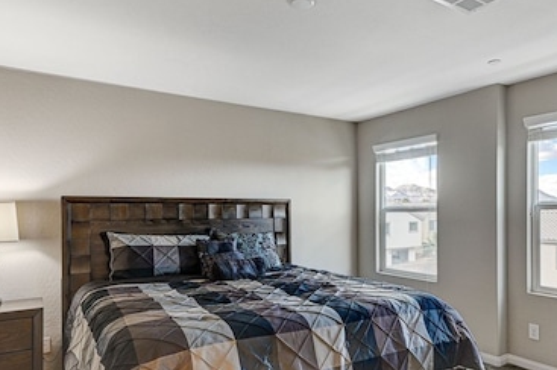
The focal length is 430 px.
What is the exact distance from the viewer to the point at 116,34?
9.43 ft

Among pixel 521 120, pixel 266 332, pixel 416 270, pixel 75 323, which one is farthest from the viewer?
pixel 416 270

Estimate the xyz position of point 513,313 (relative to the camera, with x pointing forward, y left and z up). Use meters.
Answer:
(3.63, -2.10, -1.14)

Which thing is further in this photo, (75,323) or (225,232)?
(225,232)

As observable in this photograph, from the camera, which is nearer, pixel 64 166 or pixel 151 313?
pixel 151 313

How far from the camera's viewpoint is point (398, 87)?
154 inches

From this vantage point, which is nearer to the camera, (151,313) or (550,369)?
(151,313)

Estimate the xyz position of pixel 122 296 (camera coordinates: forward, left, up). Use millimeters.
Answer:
(2695, 952, -694)

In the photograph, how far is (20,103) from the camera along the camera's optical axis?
356 centimetres

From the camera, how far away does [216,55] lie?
320cm

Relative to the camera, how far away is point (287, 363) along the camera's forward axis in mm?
1982

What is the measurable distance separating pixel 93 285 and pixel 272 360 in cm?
191

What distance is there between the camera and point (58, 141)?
368 cm

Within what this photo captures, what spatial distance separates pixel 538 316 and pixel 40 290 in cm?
408

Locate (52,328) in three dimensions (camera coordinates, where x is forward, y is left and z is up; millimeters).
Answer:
(3519, 1792, -1155)

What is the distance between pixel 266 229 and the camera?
4.47 m

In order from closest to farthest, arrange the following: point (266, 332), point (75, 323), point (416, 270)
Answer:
point (266, 332) < point (75, 323) < point (416, 270)

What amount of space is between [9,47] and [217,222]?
2.08 metres

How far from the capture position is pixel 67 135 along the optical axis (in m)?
3.72

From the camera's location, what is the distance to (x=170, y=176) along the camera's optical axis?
4.16 m

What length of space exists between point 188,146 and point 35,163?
4.20 ft

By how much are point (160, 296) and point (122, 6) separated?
1.67 meters

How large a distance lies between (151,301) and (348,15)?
6.58 ft
